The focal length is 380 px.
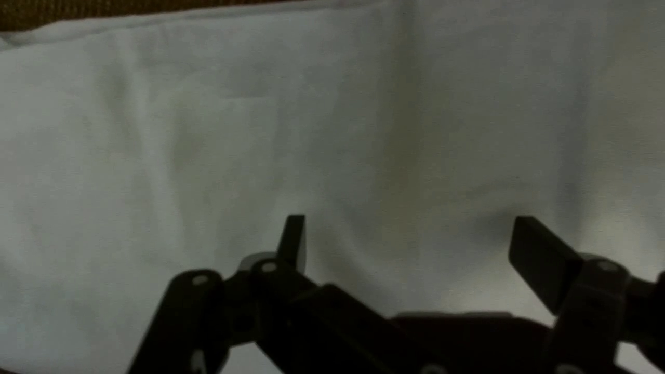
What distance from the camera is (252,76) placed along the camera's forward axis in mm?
151

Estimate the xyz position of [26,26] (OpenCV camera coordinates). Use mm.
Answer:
(-130, -68, 160)

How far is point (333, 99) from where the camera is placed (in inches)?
5.90

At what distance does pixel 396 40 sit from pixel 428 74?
0.017 meters

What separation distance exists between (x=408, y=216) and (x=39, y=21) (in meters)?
0.175

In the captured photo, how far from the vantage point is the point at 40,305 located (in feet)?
0.597

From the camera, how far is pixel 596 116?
0.470ft

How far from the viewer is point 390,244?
6.54 inches

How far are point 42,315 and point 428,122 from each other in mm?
200

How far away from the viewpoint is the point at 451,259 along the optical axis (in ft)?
0.544

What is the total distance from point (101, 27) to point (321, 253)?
0.131 metres

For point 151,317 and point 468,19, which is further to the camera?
point 151,317

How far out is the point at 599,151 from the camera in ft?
0.483

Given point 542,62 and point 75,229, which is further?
point 75,229

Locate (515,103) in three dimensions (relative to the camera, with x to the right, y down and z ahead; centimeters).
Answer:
(6.8, -3.2, 14.4)

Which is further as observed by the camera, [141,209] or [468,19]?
[141,209]

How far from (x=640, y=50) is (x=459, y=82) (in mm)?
63

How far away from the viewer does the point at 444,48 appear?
140 millimetres

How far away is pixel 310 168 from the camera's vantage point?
0.159 m

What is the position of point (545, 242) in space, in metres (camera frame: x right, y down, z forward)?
(0.075, 0.019, 0.136)

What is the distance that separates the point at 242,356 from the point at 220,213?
0.230 feet
